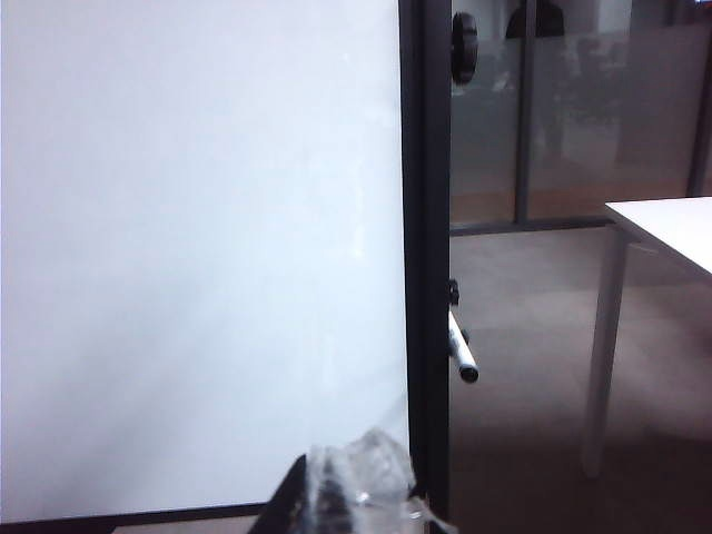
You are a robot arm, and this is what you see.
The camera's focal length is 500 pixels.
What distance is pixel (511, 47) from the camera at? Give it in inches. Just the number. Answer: 112.0
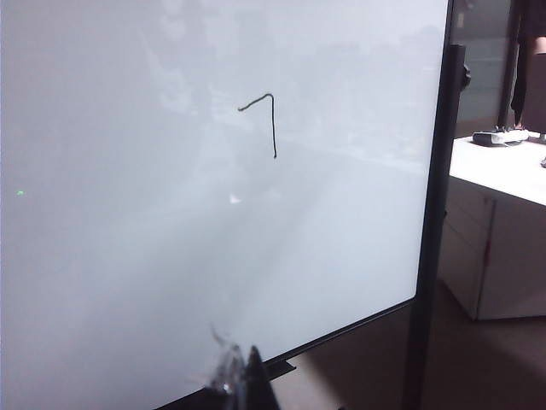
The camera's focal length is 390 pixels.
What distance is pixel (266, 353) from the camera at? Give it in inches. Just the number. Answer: 24.6
